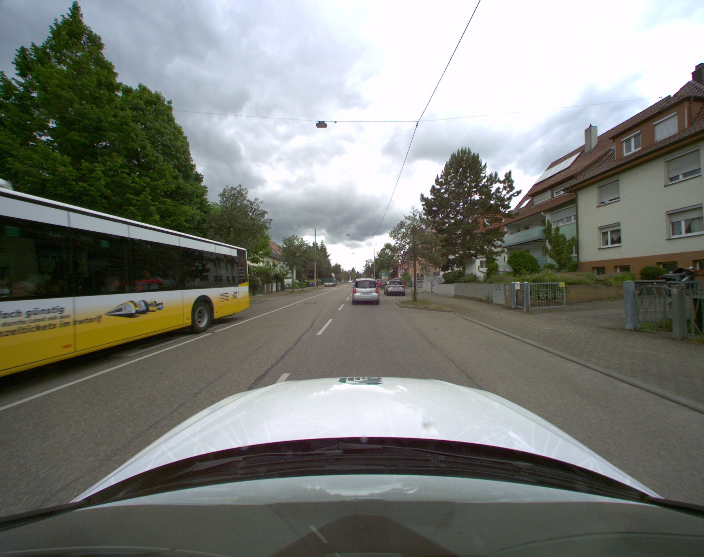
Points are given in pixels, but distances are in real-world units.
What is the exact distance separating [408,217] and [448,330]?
8587 millimetres

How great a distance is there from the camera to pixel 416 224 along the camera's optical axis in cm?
1509

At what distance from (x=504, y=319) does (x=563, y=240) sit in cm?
1494

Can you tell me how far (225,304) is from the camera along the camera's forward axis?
9163 millimetres

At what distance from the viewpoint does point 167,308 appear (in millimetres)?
6474

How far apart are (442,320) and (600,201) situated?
1733cm

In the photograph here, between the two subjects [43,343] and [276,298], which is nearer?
[43,343]

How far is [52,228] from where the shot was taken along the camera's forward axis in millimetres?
4153

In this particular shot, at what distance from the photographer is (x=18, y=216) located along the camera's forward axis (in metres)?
3.77

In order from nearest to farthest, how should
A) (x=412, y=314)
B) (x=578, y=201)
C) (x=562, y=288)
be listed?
(x=412, y=314) < (x=562, y=288) < (x=578, y=201)

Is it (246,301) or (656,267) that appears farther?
(656,267)

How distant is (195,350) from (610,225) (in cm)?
2409

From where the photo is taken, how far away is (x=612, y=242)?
19495 mm

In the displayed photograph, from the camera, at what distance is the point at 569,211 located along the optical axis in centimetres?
2208

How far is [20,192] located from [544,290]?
16445mm

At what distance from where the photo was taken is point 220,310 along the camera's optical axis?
8.91 meters

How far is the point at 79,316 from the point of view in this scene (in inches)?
176

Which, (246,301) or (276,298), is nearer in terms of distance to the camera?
(246,301)

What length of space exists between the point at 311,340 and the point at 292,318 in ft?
13.9

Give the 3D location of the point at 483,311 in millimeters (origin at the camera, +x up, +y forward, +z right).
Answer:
(-1512, 11673, 5621)

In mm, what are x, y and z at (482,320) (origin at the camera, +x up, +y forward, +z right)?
(-1561, 9625, 4582)

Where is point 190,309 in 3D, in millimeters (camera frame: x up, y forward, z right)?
(-899, 7321, -4618)

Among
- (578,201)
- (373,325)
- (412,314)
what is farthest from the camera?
(578,201)
